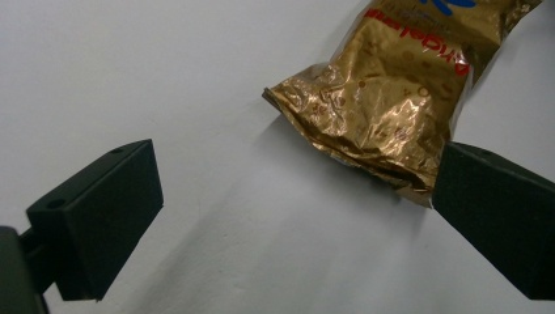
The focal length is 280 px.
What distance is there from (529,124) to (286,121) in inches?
5.76

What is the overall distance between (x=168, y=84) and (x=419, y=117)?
0.14 metres

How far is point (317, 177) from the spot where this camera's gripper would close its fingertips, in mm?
31

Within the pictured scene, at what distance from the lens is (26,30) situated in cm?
18.4

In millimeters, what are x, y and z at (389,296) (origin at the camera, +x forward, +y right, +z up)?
(114, 46, -57)

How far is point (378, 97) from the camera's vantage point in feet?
0.46

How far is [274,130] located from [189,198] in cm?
5.7

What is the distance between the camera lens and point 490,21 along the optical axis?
0.17m

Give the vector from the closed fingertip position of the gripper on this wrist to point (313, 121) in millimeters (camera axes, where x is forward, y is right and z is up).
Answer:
(23, 7, 24)

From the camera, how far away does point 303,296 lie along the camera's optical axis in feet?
0.37

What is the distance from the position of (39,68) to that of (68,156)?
0.07 metres

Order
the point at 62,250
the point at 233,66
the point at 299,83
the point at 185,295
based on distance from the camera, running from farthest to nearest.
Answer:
the point at 233,66, the point at 299,83, the point at 185,295, the point at 62,250

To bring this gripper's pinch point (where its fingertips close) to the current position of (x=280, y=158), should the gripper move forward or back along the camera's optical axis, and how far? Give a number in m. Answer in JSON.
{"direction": "forward", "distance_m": 0.033}

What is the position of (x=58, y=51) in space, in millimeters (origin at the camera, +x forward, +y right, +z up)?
(176, -136, 66)

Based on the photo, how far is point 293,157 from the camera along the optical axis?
14.6 centimetres

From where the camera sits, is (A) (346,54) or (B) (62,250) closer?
(B) (62,250)

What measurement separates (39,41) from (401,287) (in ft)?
0.81

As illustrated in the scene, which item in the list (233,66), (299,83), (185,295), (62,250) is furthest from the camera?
(233,66)

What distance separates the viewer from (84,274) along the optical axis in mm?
61

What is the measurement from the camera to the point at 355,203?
0.14 m

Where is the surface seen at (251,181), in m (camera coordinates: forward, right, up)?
(0.138, -0.012, -0.012)

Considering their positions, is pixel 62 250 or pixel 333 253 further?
pixel 333 253

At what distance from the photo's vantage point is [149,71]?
172mm

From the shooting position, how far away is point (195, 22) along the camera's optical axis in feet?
0.65

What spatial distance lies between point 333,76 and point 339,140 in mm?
36

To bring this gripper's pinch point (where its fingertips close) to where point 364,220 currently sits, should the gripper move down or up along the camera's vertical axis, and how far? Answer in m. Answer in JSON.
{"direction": "down", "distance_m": 0.023}
